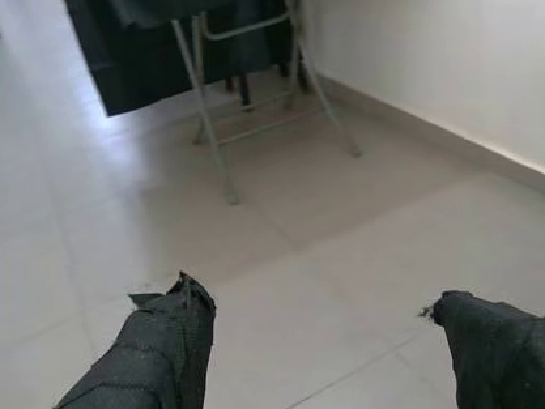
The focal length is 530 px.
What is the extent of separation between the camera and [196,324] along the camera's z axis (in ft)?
0.296

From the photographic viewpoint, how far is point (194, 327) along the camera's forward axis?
88 mm

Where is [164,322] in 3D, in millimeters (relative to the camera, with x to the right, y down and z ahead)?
(-17, 18, 83)

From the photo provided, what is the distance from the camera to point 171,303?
0.293 feet

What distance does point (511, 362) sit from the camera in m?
0.076

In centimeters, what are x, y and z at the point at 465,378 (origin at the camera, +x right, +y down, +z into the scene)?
(3.4, 3.1, 9.1)

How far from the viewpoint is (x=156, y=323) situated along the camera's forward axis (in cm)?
8.2

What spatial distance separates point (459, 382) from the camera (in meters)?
0.094

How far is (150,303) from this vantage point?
0.299ft

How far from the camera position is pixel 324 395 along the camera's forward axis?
104.4 centimetres

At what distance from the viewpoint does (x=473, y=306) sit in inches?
3.62
